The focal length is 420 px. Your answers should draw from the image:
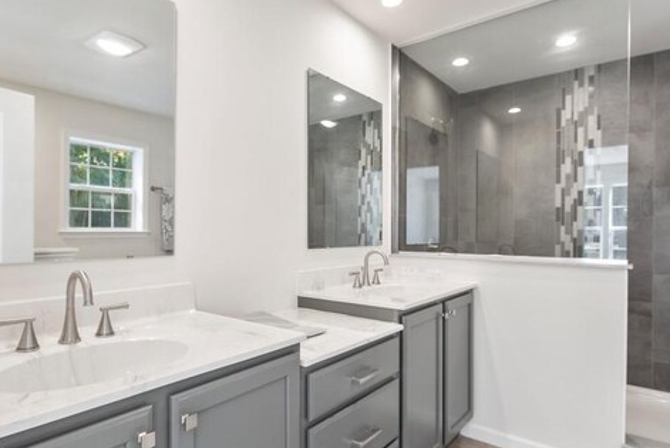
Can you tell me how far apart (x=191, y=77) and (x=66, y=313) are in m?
0.99

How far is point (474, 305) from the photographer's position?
261 cm

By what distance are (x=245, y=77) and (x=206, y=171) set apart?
19.6 inches

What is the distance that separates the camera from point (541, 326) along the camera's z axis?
95.6 inches

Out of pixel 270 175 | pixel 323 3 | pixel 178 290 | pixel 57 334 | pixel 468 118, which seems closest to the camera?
pixel 57 334

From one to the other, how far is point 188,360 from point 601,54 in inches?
105

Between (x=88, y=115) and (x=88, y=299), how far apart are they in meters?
0.62

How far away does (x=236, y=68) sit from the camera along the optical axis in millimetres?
1824

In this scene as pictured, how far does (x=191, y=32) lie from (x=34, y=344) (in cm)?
125

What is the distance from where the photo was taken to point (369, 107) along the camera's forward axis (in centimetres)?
274

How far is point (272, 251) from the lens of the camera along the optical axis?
1994 mm

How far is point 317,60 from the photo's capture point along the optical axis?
2310mm

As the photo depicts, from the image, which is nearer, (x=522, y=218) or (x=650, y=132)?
(x=522, y=218)

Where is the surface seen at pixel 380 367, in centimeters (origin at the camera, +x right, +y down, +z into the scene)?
(17, 57, 166)

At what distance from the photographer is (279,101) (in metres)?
2.05

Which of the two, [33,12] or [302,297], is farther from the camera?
[302,297]

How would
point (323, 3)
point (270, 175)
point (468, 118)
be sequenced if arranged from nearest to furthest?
point (270, 175)
point (323, 3)
point (468, 118)

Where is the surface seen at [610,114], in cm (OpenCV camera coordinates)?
(152, -61, 245)

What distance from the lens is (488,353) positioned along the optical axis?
2573mm

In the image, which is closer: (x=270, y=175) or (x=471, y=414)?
(x=270, y=175)

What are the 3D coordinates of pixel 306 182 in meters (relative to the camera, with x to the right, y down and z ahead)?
(-0.16, -0.22, 2.21)

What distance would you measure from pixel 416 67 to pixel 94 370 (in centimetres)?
277

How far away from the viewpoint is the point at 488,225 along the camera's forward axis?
2.85m
